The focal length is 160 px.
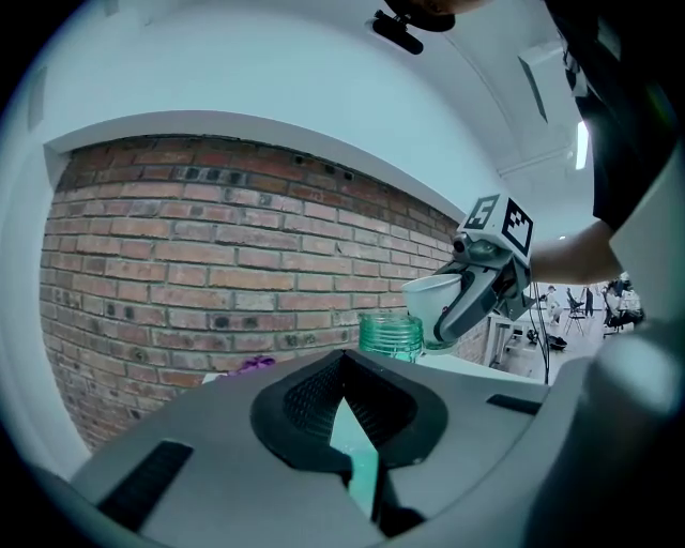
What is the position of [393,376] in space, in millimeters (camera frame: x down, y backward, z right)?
(48, -65, 24)

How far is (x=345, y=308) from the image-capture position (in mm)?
531

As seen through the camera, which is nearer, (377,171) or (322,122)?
(322,122)

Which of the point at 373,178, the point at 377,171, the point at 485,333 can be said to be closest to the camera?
the point at 377,171

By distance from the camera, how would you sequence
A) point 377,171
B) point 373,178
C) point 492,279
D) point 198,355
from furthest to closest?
point 373,178 > point 377,171 > point 198,355 > point 492,279

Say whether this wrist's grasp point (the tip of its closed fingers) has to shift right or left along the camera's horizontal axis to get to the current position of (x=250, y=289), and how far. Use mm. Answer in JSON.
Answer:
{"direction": "left", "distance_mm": 252}

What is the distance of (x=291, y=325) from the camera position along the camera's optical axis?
1.468ft

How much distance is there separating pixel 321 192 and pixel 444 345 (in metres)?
0.53

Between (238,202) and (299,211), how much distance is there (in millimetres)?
181

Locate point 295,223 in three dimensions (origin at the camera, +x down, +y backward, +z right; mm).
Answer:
(-150, -468, -136)

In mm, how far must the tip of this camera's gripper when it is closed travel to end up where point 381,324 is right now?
44

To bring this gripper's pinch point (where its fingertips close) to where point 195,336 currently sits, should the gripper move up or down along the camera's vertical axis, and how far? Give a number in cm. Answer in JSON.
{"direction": "down", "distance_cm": 11.5}

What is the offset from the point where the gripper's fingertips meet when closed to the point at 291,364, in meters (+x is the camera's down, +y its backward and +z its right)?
(-0.004, 0.031, -0.035)

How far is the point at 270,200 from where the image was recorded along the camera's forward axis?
17.10 inches

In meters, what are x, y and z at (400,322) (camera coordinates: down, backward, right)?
(0.047, -0.143, 0.055)

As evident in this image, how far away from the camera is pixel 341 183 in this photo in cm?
55.0

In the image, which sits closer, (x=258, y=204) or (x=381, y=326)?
(x=381, y=326)

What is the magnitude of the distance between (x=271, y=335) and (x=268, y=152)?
22.45 inches

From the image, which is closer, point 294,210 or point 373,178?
point 294,210

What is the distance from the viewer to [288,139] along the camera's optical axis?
37.6 cm

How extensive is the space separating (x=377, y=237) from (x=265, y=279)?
424 mm

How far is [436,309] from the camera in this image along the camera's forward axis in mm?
156

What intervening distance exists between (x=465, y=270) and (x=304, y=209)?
45.3 centimetres

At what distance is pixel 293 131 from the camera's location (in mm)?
345

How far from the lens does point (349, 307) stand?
540 millimetres

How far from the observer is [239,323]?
15.08 inches

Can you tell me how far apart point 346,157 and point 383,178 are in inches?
6.89
